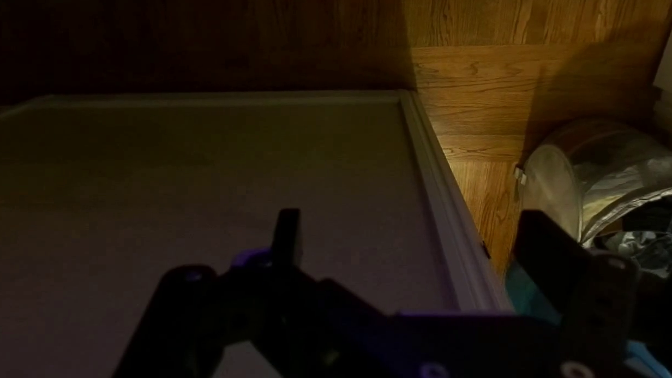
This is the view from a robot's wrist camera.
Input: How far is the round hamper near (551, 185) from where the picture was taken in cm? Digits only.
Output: 130.2
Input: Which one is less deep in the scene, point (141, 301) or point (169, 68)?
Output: point (141, 301)
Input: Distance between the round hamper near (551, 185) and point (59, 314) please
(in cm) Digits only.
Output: 132.8
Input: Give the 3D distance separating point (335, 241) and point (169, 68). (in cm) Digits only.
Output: 123.7
